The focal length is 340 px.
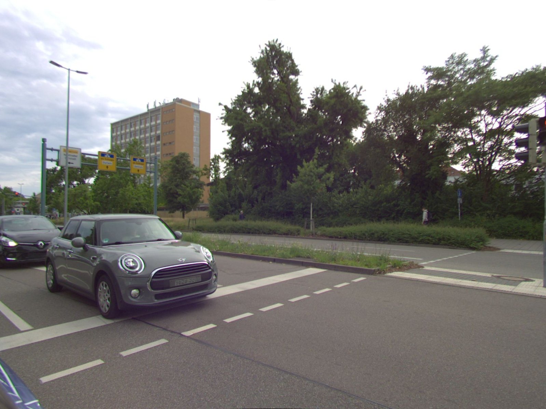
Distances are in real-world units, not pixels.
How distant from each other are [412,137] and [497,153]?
5.78 metres

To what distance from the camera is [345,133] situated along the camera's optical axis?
30500mm

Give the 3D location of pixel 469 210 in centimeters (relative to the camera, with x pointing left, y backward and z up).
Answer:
(-1336, -2316, -40)

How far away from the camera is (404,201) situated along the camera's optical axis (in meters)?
25.1

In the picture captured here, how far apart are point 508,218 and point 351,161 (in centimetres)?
3068

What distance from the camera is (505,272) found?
7963mm

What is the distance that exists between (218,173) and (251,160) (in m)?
26.1

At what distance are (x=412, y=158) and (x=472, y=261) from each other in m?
15.7

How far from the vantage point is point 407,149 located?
2616 centimetres

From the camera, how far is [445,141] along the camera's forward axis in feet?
79.9

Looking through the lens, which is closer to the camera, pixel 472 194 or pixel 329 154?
pixel 472 194

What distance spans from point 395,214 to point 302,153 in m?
11.9

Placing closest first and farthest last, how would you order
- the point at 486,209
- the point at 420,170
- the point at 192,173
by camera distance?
the point at 486,209
the point at 420,170
the point at 192,173

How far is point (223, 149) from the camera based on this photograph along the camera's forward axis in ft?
127

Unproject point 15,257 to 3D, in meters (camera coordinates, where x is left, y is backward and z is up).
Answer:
(6.87, -9.12, -1.38)

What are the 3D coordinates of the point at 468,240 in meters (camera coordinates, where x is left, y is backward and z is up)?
(-9.14, -15.88, -1.63)

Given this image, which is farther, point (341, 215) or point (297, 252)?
point (341, 215)

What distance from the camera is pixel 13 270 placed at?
896 centimetres

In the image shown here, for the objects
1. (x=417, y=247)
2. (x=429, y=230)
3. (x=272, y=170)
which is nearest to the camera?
(x=417, y=247)

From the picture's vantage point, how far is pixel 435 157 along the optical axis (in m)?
22.8

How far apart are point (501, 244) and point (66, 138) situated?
29.3 m

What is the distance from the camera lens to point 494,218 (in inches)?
842

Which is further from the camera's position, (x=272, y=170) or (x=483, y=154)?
(x=272, y=170)
